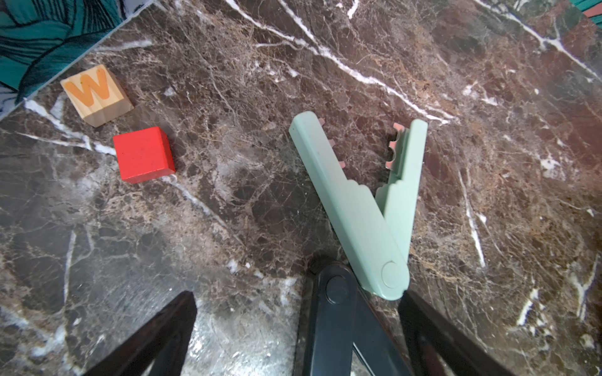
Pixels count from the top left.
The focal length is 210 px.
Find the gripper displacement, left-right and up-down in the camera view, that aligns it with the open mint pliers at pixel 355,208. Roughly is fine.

Right: 43 mm / up: 3 mm

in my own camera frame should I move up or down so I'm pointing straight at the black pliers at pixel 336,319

Down

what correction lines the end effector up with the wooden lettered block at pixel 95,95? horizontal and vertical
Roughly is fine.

Left: 140 mm / up: 72 mm

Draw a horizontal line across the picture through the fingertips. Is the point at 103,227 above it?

Yes

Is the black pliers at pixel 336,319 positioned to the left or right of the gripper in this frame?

Right

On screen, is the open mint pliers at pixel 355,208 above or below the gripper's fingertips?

Above

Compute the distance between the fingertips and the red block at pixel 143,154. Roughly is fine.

134 mm

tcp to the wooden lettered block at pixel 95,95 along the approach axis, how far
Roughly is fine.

94 mm

